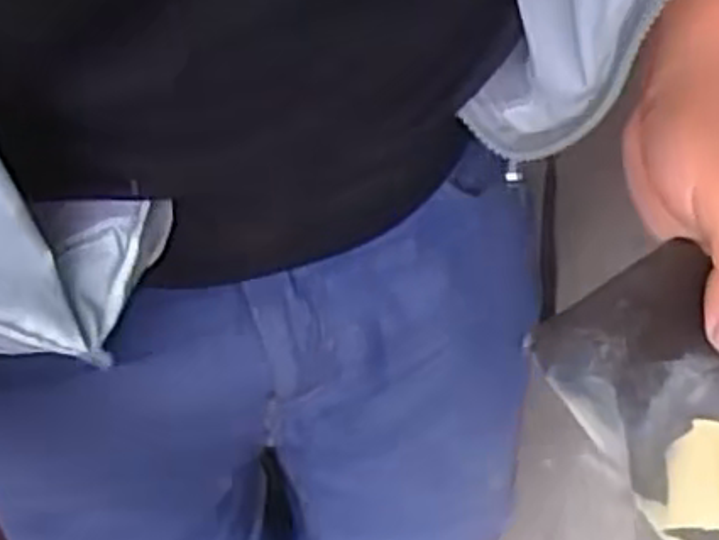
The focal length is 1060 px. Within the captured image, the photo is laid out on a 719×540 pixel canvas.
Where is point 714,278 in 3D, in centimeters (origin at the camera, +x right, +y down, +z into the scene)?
(11.4, 0.3, 33.1)

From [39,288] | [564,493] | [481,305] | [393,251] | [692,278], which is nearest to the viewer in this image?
[39,288]

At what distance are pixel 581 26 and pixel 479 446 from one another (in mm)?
387

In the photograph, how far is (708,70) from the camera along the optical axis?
0.342m

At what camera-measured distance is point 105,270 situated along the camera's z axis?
363 mm

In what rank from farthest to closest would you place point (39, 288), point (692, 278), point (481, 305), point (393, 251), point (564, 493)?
1. point (564, 493)
2. point (481, 305)
3. point (393, 251)
4. point (692, 278)
5. point (39, 288)

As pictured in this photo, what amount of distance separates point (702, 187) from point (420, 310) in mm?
282

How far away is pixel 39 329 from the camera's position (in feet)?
1.081

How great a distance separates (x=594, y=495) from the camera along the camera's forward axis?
4.065 feet

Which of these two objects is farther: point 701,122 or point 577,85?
point 577,85

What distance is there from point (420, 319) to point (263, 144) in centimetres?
25.2

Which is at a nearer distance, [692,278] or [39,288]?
[39,288]

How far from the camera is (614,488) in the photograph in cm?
124.4

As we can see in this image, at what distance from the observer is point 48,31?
0.285 meters

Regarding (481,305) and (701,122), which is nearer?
(701,122)

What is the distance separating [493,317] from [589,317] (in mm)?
260

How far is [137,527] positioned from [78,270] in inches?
11.38

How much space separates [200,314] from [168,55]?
0.255 m

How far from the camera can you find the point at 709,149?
32.8 centimetres

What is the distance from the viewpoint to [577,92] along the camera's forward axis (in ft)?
1.228

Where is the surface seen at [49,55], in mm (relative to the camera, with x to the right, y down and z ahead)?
(-80, -56, 290)

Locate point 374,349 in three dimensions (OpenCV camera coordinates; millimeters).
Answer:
(9, 44, 591)

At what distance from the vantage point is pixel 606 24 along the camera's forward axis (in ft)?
1.147
